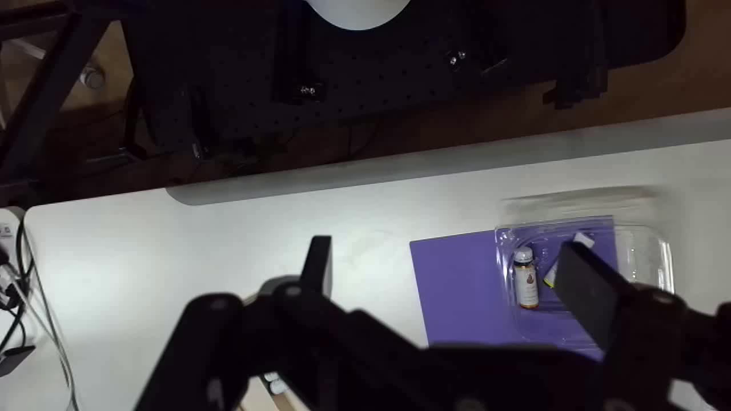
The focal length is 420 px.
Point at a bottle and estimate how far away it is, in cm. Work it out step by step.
Pixel: (526, 280)
Endpoints: (523, 246), (527, 308)
Size in pixels = √((527 − 523)² + (308 − 246)²) = 62 px
Real size ≈ 8.6 cm
Distance = focal length × real size / size in pixels = 420 × 8.6 / 62 = 58.3 cm
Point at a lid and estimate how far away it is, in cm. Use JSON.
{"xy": [523, 253], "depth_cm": 55.6}
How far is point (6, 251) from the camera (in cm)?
74.9
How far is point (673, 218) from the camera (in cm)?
51.8
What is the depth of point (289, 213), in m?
0.62
